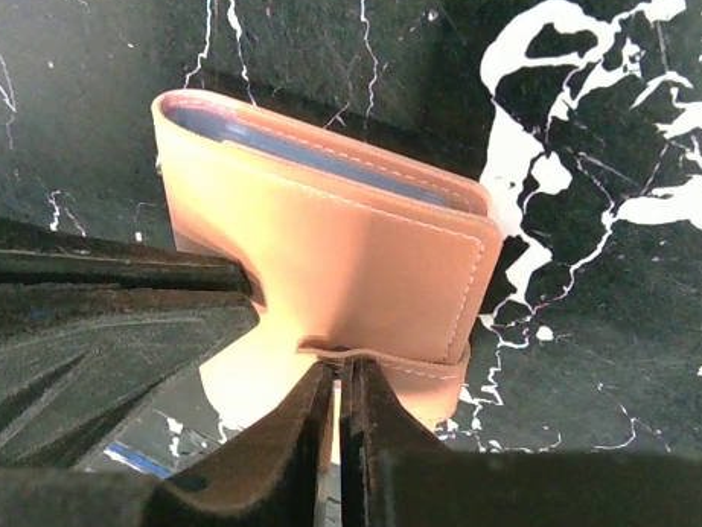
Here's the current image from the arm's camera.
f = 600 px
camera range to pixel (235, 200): 12.8 centimeters.
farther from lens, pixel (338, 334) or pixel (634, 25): Pixel (338, 334).
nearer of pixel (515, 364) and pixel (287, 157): Pixel (287, 157).
